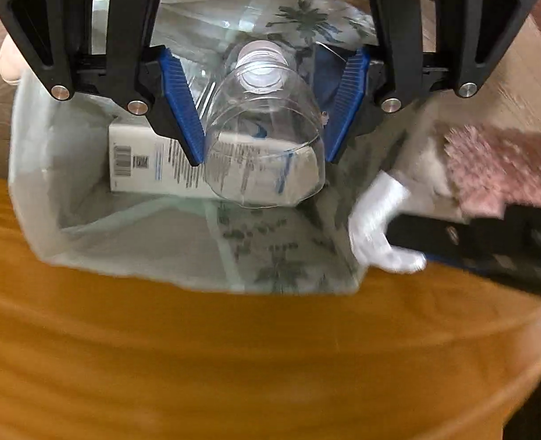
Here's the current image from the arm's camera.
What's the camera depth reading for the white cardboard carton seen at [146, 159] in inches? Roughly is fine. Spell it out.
nine inches

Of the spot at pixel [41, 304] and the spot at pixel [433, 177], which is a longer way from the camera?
the spot at pixel [433, 177]

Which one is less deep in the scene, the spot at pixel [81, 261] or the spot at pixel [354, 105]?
the spot at pixel [354, 105]

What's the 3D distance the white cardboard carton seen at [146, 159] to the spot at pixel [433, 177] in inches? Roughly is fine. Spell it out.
twelve inches

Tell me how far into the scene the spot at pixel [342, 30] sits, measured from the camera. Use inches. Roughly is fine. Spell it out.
six inches

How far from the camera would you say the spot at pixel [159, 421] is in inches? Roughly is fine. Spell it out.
four inches

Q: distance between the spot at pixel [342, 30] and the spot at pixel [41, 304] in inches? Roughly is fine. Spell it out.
ten inches

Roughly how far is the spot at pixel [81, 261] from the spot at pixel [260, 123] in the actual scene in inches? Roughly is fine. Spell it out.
six inches

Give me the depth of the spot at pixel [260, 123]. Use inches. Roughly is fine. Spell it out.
six inches

